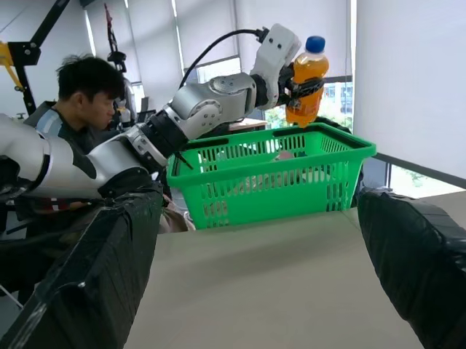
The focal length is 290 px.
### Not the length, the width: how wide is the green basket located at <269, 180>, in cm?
35 cm.

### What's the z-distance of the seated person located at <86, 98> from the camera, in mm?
920 mm.

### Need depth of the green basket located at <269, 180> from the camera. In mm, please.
528 mm.

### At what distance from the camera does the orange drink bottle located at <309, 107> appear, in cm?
51 cm.

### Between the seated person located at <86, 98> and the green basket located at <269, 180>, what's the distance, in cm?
71 cm.

